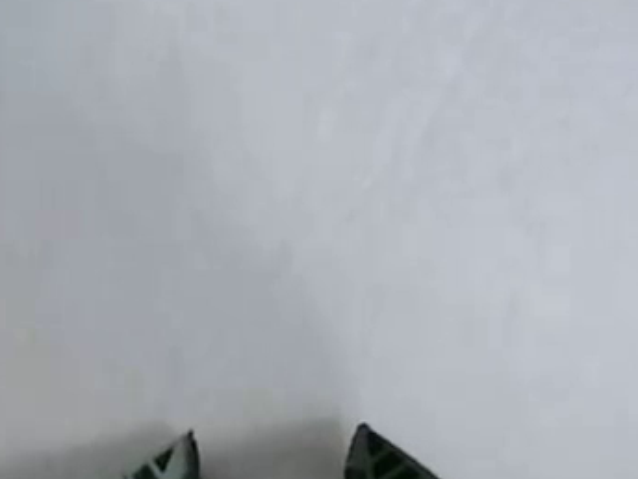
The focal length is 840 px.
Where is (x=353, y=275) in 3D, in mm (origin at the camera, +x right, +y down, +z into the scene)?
(6, 6, 139)

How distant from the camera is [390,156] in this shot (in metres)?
0.146

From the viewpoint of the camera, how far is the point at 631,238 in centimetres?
15.7

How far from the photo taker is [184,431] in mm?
131

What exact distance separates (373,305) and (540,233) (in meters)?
0.034

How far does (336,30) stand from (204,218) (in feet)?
0.129

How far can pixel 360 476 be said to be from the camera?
4.61 inches

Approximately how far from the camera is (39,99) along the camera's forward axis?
0.131m

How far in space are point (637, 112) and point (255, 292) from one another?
78 millimetres

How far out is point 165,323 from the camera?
132 mm

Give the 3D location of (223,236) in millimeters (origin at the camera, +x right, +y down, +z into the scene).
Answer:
(-16, 0, 136)

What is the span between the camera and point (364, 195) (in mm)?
144

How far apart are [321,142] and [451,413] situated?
5.1 centimetres

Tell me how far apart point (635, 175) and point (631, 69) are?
0.062 ft

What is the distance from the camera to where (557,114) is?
0.155 meters

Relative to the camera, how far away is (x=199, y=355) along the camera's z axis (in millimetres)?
133

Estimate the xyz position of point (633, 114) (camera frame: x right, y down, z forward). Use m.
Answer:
(0.056, -0.022, 0.159)

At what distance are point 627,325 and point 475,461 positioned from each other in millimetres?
37
